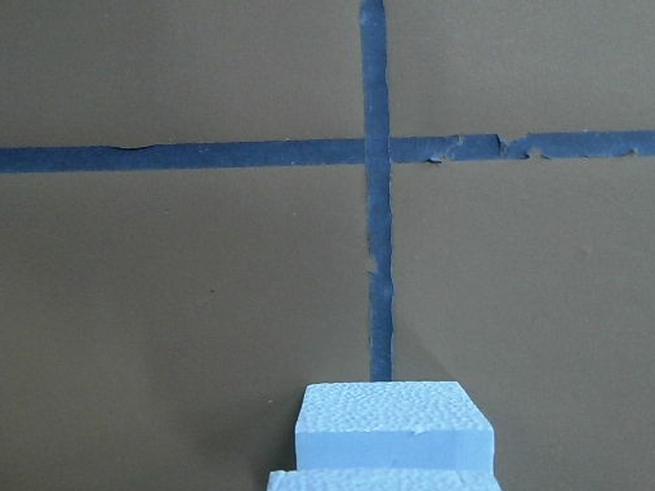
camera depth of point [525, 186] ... 23.2 cm
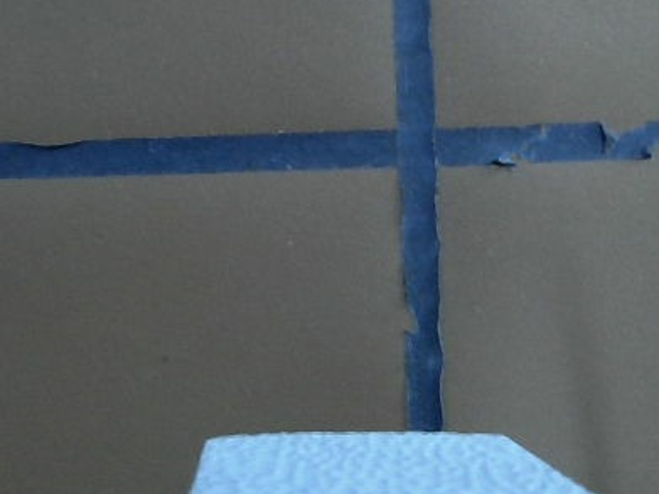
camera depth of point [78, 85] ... 20.2 cm
